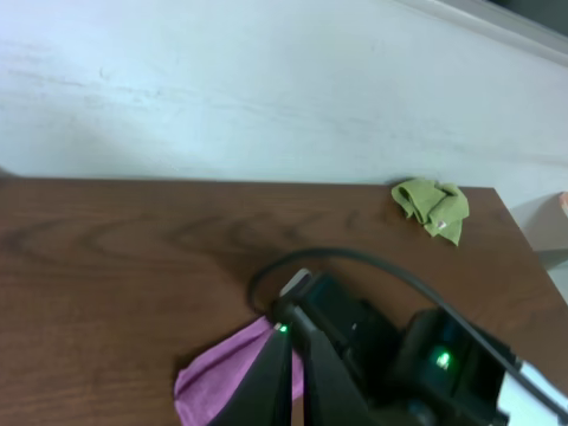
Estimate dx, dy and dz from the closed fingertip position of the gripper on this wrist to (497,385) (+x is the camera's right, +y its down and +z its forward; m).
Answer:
(0.129, 0.072, 0.135)

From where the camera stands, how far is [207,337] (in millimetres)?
511

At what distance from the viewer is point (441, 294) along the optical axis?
2.401 feet

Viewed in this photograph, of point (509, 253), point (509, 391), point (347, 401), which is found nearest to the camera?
point (347, 401)

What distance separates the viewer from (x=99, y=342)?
0.46 meters

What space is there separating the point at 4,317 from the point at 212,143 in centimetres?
35.2

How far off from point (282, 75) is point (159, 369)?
41.8cm

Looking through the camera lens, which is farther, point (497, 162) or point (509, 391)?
point (497, 162)

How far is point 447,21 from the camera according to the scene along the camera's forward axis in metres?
0.54

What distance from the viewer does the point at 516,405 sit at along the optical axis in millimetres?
223

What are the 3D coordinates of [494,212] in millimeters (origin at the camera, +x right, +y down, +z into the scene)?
(541, -2, 970)

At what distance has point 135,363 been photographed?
46.0 centimetres

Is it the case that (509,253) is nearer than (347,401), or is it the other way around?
(347,401)

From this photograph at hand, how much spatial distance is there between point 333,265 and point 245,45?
375 mm

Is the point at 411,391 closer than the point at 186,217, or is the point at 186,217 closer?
the point at 411,391

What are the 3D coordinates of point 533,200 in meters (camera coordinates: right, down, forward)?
(0.781, -0.039, 1.173)

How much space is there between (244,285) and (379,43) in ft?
1.32

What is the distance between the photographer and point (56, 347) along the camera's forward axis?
1.437ft

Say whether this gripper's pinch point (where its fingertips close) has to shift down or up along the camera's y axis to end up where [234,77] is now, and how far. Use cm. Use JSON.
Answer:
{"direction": "up", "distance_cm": 21.8}

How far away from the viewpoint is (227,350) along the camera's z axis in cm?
50.9

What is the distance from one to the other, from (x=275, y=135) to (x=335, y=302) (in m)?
0.40

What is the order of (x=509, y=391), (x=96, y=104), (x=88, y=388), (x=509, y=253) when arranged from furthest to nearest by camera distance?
(x=509, y=253), (x=96, y=104), (x=88, y=388), (x=509, y=391)

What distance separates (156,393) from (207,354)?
74 millimetres

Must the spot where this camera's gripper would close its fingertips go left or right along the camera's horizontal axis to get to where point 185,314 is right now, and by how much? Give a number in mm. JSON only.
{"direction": "left", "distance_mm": 134}

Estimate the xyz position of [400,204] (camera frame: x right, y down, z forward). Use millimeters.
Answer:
(250, -19, 817)

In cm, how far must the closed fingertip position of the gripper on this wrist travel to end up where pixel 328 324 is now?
19.6

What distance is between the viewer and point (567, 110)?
2.667 feet
